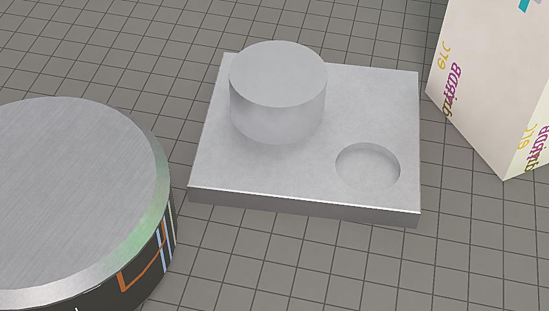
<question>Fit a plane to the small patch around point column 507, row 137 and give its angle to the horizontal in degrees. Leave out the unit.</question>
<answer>90</answer>
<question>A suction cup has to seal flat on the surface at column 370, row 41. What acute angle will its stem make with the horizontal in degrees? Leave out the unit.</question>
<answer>90</answer>
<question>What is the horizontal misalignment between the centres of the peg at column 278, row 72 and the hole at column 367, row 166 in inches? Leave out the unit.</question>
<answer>2</answer>
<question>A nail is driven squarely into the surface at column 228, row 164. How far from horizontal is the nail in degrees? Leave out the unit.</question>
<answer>90</answer>
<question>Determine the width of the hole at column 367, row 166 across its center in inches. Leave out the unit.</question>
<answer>1</answer>
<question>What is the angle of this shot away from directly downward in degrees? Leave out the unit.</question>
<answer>41</answer>
